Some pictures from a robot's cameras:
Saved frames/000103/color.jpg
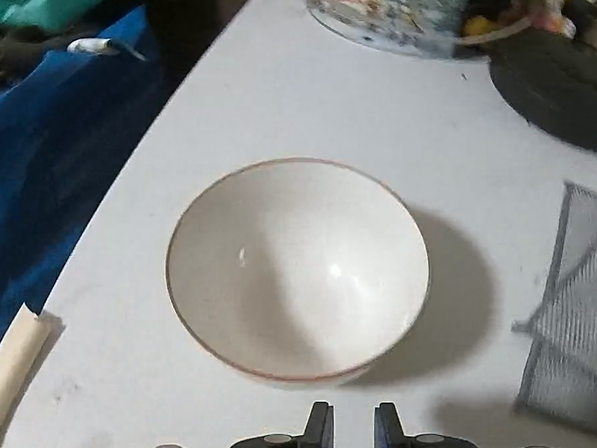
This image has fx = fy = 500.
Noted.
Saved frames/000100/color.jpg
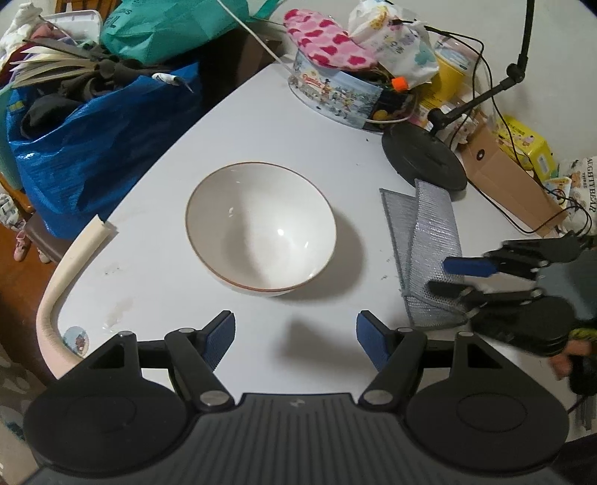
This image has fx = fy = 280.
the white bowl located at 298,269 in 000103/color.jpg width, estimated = 4.4 in.
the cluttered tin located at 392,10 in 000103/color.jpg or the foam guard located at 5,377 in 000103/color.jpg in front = The foam guard.
